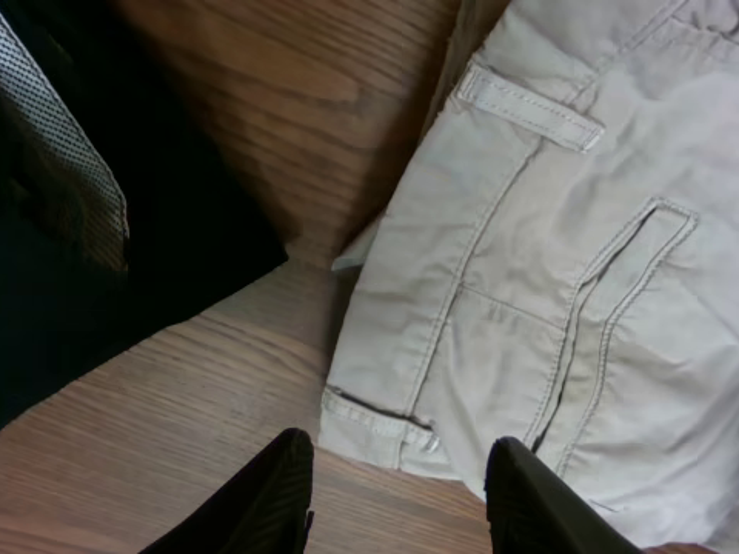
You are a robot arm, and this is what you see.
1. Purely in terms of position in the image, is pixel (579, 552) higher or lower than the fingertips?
Lower
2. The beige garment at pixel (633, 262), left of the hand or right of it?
Right
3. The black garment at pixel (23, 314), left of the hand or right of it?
Left
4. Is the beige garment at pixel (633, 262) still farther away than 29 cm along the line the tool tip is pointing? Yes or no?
No
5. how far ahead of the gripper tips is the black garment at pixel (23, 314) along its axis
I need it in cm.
7.8 cm
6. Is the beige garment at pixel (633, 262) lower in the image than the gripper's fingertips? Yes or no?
No
